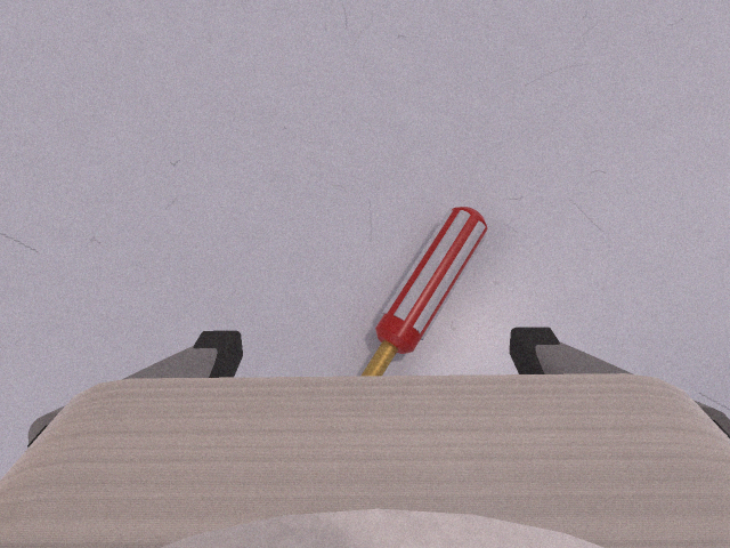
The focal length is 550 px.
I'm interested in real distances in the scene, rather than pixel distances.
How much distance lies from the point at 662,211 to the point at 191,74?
251mm

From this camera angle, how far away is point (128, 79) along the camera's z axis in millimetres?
275

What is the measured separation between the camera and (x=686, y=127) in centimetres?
29.9

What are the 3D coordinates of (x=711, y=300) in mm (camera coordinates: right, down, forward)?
(170, 13, 271)

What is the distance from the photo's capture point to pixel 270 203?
0.26m

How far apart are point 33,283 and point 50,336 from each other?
0.03 metres

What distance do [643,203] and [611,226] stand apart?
2.3cm

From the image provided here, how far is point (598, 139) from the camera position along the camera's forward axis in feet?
0.95

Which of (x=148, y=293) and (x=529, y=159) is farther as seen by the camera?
(x=529, y=159)

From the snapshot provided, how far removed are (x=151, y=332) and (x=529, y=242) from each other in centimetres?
18.2

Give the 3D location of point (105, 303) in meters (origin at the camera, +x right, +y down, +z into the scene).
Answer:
(-0.115, 0.013, 0.243)

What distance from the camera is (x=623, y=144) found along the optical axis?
292mm

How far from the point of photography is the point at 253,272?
0.25 m

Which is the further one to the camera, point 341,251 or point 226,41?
point 226,41

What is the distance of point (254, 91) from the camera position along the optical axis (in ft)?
0.92

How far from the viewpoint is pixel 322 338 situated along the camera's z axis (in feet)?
0.81

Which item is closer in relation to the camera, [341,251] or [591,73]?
[341,251]
